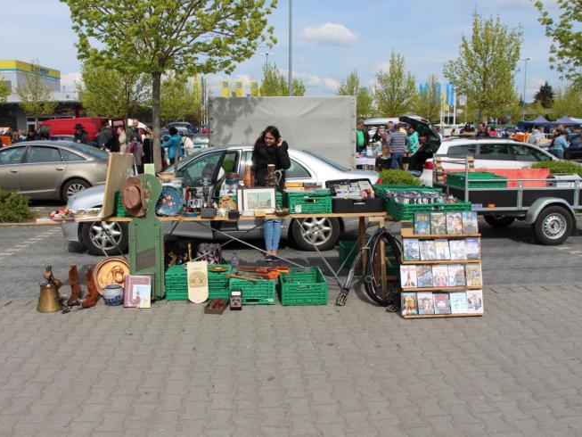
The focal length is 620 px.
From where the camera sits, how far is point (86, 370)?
5041 mm

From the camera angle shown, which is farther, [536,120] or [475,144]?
[536,120]

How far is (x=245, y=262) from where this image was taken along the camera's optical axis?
8.84 meters

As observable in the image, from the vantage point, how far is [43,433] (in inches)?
158

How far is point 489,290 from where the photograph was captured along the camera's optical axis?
24.6ft

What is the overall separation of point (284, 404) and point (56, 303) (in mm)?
3286

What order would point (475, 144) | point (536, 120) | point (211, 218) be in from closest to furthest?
point (211, 218) → point (475, 144) → point (536, 120)

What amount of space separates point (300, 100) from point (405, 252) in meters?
10.2

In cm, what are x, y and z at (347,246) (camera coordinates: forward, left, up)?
(821, -75, -37)

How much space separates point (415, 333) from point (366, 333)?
0.48m

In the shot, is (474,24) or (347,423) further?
(474,24)

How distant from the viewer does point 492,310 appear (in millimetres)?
6650

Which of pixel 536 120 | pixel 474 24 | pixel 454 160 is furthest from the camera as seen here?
pixel 536 120

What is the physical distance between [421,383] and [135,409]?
218 cm

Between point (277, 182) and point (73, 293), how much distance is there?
9.37 ft

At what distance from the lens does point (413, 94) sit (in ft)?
168

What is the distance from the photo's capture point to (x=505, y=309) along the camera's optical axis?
6683mm

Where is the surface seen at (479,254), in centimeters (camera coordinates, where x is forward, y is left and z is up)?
(638, -194, -37)

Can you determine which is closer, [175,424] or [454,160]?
[175,424]

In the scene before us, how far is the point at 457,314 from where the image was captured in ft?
20.9

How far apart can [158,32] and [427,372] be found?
12.5 meters

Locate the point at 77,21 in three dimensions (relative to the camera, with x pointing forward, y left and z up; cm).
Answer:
(1530, 531, 490)

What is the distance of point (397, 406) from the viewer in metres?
4.43
